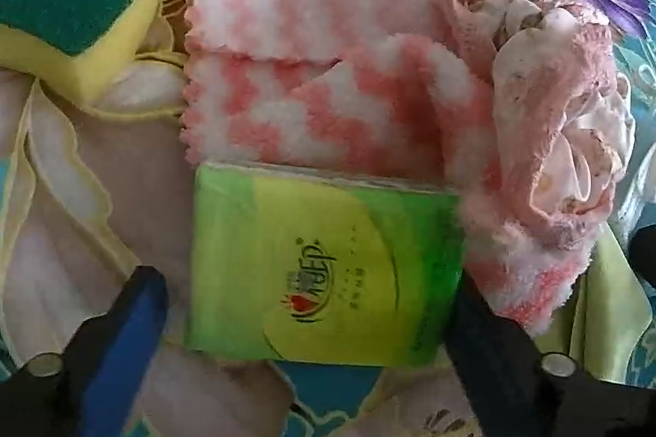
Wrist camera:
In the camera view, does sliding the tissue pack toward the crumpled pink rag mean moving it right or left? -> Right.
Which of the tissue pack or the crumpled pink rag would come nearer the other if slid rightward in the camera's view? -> The tissue pack.
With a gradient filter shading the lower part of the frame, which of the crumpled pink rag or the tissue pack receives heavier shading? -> The tissue pack.
